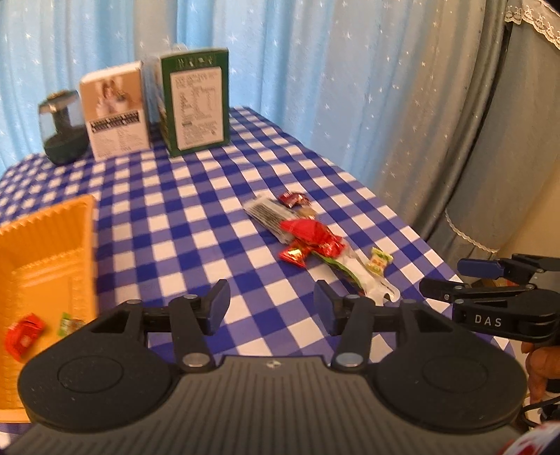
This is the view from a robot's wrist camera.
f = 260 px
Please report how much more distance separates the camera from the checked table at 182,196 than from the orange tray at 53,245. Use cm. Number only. 12.3
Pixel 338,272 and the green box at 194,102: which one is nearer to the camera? pixel 338,272
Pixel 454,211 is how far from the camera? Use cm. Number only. 102.9
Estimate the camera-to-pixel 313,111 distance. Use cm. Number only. 84.1
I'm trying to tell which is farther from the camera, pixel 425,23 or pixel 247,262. pixel 425,23
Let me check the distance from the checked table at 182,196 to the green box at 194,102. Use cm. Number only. 18.4
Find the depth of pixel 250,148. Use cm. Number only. 51.9
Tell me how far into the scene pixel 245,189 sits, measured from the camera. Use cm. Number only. 41.6
